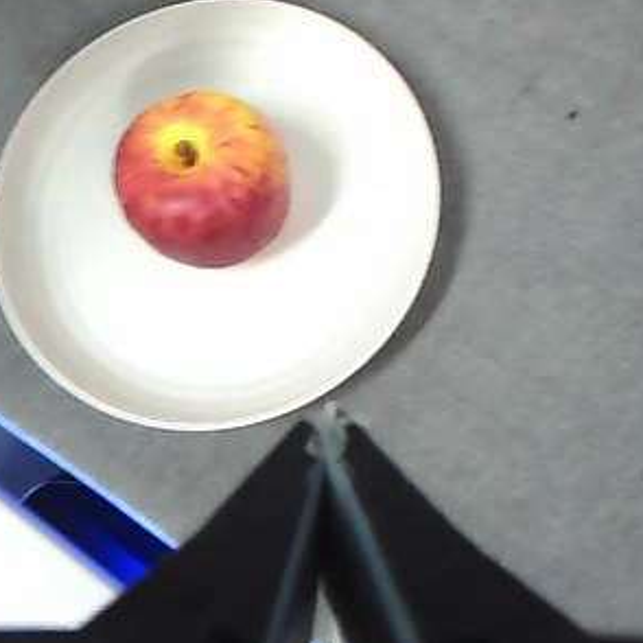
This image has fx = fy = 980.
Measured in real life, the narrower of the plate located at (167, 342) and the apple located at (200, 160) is the apple.
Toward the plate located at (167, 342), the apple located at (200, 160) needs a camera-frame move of 0.8 inches left, 3.0 inches down and 1.7 inches forward.
